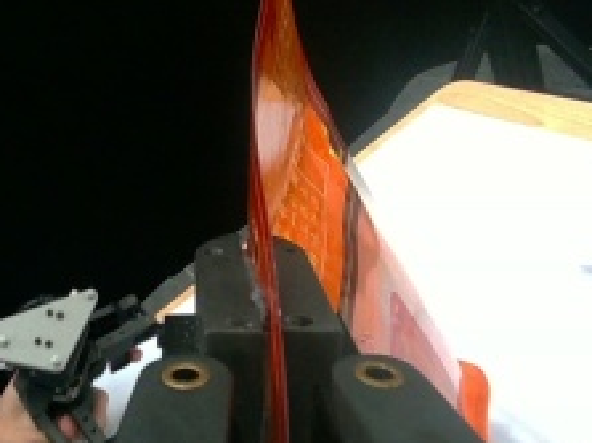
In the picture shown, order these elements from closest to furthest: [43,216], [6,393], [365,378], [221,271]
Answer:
[365,378]
[221,271]
[6,393]
[43,216]

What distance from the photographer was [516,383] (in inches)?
15.25

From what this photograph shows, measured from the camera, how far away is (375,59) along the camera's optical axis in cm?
157.8

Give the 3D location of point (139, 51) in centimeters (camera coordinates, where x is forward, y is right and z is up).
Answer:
(118.0, -32.7, 35.4)

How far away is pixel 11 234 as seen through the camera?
116.8 cm

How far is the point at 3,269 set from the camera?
3.897 feet

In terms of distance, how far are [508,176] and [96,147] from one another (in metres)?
0.917

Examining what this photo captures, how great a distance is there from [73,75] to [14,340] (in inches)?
35.89

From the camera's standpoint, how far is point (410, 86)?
1.720 m

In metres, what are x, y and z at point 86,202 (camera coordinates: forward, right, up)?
(1.242, -0.470, 0.043)

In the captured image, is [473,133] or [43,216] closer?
[473,133]

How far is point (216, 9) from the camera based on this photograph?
1.246 m

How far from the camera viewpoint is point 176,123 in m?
1.291

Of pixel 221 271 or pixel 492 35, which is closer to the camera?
pixel 221 271

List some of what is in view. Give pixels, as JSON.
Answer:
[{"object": "thin bag", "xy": [293, 181]}]

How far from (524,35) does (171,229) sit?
1000 millimetres

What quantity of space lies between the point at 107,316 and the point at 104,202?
91.6cm

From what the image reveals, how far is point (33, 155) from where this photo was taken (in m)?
1.128
